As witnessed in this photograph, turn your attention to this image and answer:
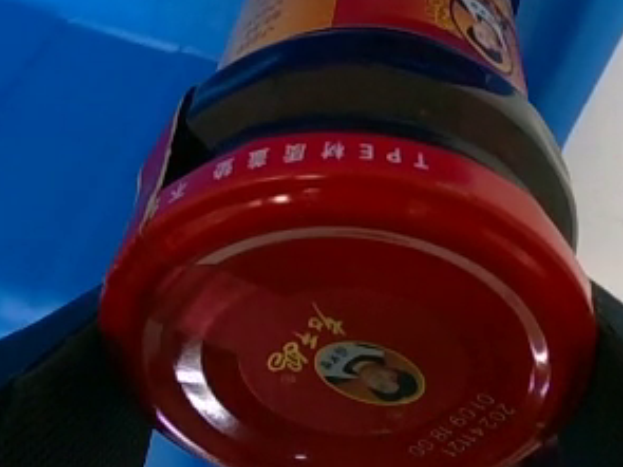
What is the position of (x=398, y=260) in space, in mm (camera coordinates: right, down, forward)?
(10, 3, 96)

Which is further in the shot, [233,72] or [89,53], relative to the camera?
[89,53]

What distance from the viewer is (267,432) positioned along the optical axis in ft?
0.391

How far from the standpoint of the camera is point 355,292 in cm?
10.0

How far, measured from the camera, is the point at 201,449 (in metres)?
0.123

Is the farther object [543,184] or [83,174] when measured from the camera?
[83,174]

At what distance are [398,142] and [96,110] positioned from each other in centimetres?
15.7

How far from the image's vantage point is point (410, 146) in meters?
0.096

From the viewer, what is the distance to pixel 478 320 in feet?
0.332

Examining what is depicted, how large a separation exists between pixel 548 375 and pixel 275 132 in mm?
47

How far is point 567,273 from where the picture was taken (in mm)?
99

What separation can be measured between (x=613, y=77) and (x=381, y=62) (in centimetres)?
16.4

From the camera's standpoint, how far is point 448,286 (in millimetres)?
98

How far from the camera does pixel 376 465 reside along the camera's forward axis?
0.122 metres

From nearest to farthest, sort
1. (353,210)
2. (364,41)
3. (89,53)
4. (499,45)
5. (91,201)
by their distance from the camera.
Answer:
(353,210), (364,41), (499,45), (91,201), (89,53)

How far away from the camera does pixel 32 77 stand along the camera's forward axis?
23.9cm

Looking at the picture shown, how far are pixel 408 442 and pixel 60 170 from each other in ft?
0.436

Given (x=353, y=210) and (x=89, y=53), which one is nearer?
(x=353, y=210)

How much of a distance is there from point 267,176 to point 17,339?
0.132 ft

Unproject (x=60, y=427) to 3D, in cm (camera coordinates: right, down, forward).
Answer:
(-2.9, 2.2, 9.9)

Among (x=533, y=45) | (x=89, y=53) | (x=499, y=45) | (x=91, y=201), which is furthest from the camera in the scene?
(x=89, y=53)

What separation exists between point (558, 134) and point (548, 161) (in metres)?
0.111

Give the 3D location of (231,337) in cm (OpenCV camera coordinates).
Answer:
(-1.0, 1.3, 10.7)
